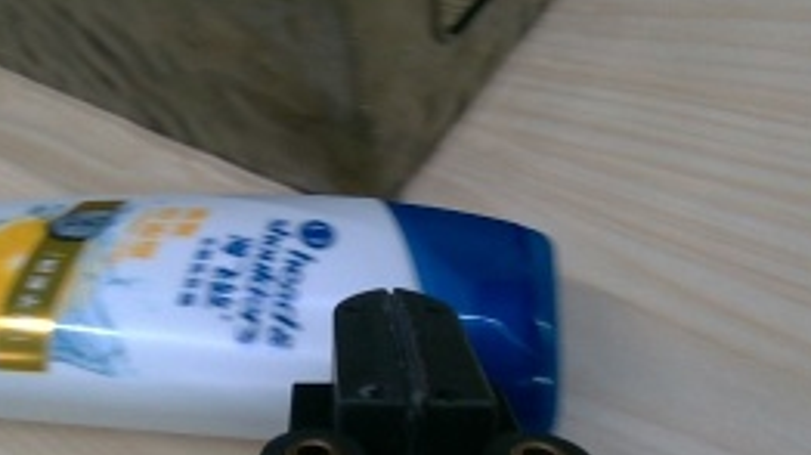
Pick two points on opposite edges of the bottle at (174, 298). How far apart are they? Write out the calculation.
Real span ≈ 5.2 cm
Edge pixels: (174, 196), (174, 428)
Apparent span = 428 − 196 = 232 px
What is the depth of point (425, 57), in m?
0.162
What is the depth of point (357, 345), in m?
0.087
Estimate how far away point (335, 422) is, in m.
0.076
